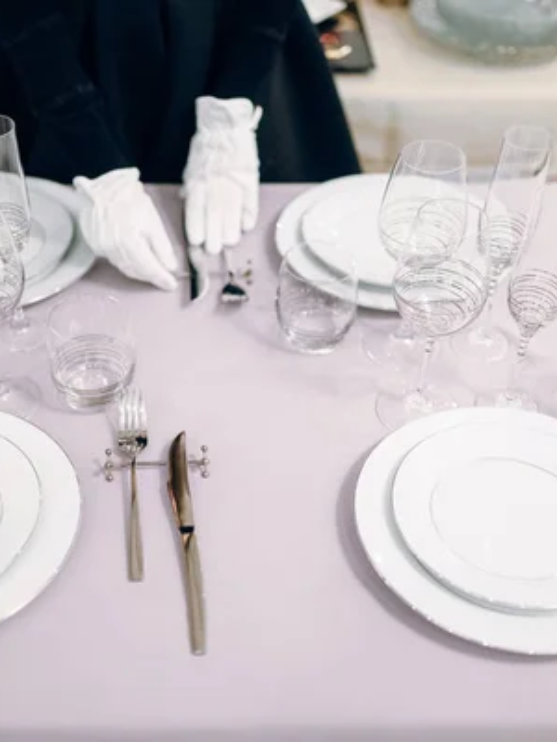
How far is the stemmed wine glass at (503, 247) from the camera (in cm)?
101.2
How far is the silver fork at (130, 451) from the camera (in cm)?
90.1
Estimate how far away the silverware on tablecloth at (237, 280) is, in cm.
106.9
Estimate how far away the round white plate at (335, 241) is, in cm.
113.6
